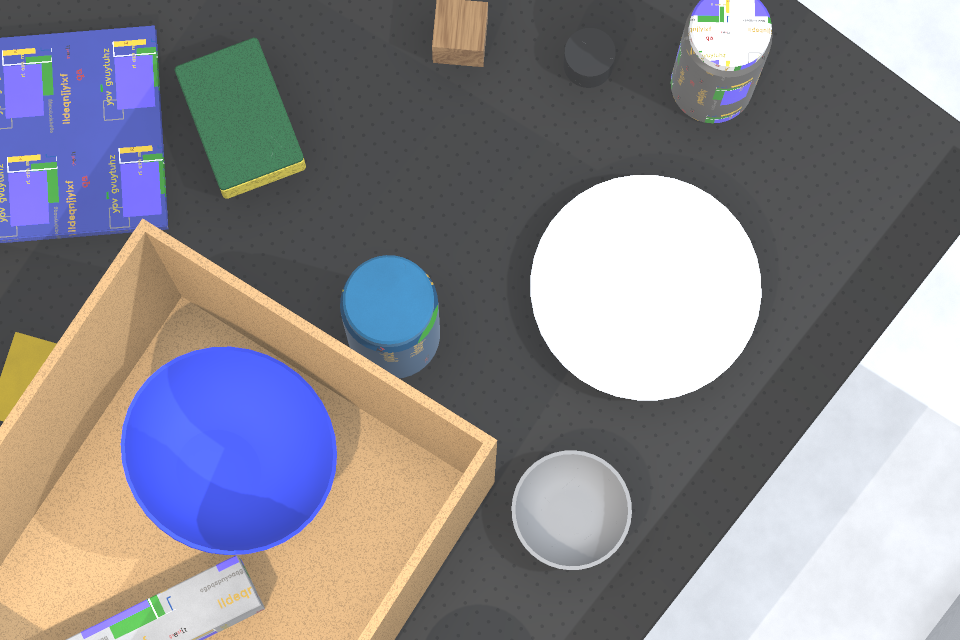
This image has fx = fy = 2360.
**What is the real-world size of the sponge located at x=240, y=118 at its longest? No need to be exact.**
0.1 m

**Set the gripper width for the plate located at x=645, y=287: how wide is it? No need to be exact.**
0.2 m

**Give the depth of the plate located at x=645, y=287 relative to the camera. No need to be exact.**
1.9 m

